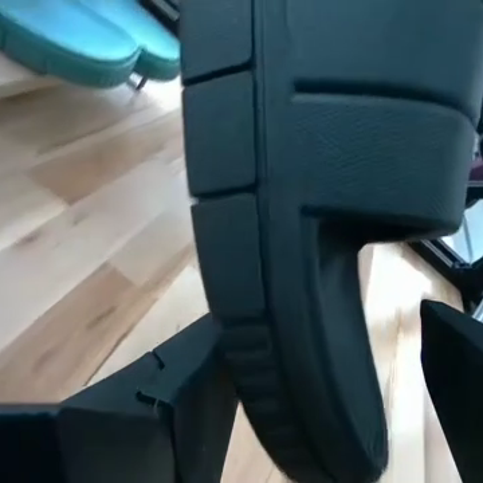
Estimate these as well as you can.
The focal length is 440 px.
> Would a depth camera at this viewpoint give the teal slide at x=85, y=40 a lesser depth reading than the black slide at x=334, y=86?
No.
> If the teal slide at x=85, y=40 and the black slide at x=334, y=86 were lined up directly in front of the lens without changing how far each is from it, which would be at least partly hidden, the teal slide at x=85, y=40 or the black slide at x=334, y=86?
The teal slide.
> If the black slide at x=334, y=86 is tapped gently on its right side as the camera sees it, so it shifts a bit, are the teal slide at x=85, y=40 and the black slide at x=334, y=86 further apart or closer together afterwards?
Closer together.
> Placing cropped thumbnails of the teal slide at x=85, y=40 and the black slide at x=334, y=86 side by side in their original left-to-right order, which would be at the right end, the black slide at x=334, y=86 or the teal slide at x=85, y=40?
The black slide.
